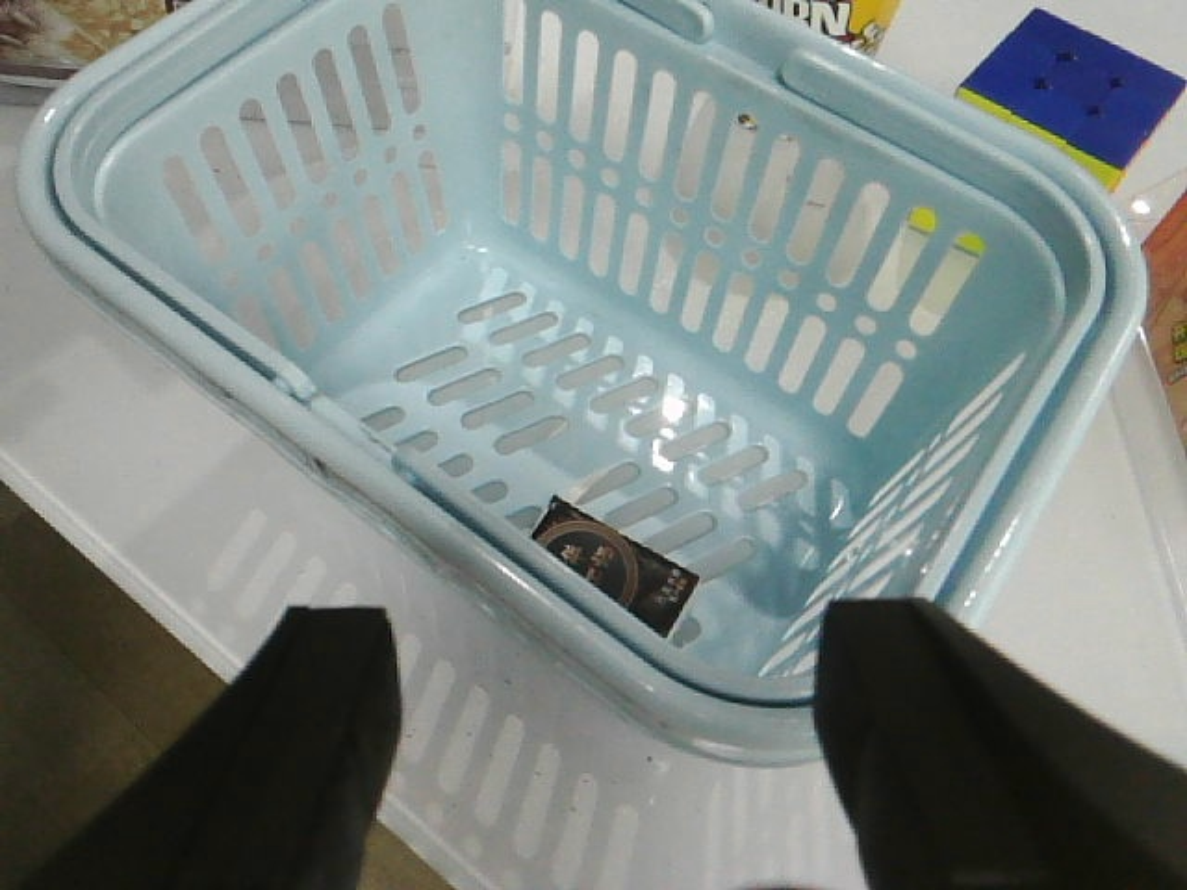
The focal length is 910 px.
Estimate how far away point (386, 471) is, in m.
0.236
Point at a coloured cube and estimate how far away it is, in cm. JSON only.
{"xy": [1072, 84], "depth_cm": 46.2}
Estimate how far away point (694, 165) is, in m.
0.393
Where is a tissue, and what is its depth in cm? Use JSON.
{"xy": [614, 560], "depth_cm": 38.5}
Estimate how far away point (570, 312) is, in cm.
48.2
